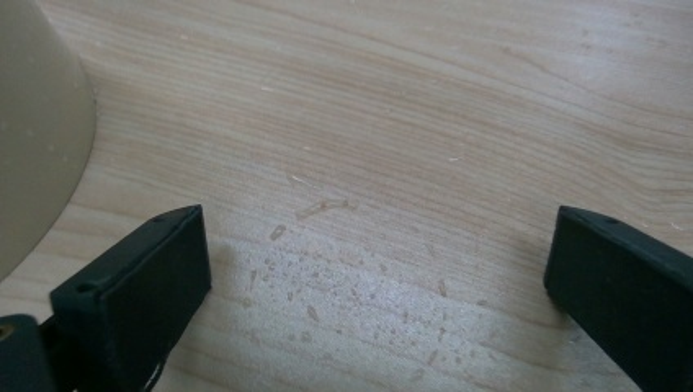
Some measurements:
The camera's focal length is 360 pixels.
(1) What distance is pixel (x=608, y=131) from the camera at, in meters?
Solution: 0.120 meters
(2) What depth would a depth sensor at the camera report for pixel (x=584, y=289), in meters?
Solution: 0.073 meters
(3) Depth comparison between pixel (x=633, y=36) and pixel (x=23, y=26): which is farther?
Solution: pixel (x=633, y=36)
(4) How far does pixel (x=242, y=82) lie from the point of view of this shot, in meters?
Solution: 0.129 meters
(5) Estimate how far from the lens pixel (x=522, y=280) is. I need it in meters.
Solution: 0.097 meters
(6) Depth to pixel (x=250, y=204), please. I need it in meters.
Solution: 0.107 meters
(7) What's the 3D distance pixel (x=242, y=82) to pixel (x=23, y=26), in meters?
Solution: 0.060 meters
